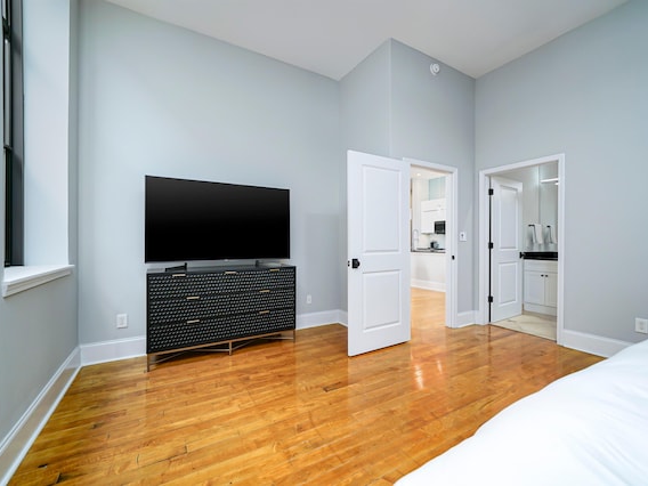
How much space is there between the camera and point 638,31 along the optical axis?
251cm

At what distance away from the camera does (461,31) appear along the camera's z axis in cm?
306

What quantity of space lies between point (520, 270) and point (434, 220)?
330 cm

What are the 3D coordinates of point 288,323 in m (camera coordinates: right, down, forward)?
(-0.39, 0.90, 3.23)

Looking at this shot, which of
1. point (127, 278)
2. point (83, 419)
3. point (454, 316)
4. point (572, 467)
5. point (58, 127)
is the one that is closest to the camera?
point (572, 467)

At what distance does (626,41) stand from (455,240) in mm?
2480

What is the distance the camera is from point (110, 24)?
2860 mm

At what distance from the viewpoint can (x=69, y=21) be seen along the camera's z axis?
7.99 feet

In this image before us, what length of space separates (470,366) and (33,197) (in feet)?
12.7

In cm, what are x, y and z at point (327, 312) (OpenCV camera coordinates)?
(7, 95, 396)

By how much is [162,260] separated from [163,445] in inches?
64.3

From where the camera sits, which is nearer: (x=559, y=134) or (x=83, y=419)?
(x=83, y=419)

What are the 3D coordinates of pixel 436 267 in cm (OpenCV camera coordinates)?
(274, 60, 682)

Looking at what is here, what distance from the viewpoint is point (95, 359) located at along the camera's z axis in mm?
2789

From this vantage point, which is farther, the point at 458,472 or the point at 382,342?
the point at 382,342

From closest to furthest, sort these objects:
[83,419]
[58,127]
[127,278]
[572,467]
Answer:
[572,467], [83,419], [58,127], [127,278]

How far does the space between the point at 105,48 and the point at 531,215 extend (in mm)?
6232

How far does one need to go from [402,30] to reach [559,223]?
2.75 metres

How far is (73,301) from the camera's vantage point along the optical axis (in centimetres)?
264

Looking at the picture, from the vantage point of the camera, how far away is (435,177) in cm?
742

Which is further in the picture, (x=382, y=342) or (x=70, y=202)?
(x=382, y=342)

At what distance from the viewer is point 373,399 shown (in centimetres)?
207

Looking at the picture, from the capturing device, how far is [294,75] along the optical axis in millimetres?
3775
